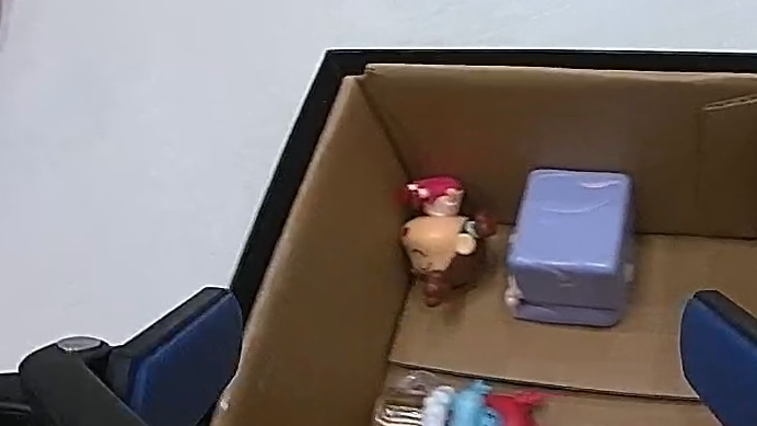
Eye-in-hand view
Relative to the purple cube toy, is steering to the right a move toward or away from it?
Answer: toward
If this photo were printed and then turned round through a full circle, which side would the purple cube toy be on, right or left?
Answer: right
